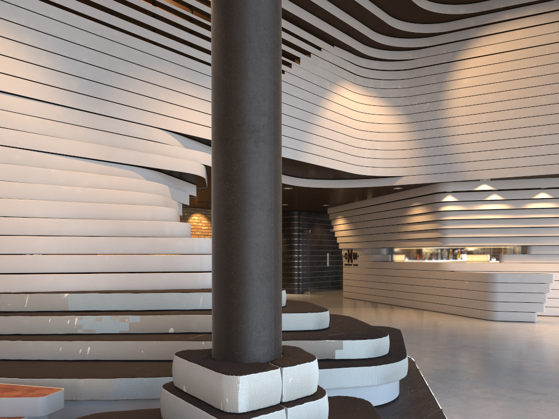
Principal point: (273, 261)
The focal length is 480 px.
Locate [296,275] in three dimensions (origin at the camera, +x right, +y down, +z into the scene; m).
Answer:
(0.74, 0.44, 15.57)

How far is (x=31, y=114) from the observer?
5006 mm

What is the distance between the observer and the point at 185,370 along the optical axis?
8.09 feet

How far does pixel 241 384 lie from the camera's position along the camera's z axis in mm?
2149

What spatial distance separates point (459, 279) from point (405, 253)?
2299mm

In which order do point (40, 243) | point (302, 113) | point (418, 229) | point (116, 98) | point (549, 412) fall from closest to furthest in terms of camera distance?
point (549, 412) → point (40, 243) → point (116, 98) → point (302, 113) → point (418, 229)

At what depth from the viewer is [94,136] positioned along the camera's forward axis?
5.51 m

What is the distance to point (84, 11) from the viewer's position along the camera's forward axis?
213 inches

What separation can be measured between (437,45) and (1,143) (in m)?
8.23

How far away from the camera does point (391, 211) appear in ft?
38.2

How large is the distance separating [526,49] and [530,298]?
4.57m

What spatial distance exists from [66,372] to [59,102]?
3.11m

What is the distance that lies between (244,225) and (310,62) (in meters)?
7.08

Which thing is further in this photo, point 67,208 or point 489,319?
point 489,319

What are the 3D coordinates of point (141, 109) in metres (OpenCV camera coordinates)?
(-1.65, -1.89, 5.99)

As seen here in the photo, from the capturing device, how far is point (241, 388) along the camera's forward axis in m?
2.15

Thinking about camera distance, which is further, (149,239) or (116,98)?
(116,98)

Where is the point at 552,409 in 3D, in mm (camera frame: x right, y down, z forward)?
(2235, 1193, 3865)

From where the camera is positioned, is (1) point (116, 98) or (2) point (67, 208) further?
(1) point (116, 98)

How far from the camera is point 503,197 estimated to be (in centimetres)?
952

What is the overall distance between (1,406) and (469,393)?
12.2ft

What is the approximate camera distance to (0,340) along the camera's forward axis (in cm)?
400

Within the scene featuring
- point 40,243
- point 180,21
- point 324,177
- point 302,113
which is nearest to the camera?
point 40,243
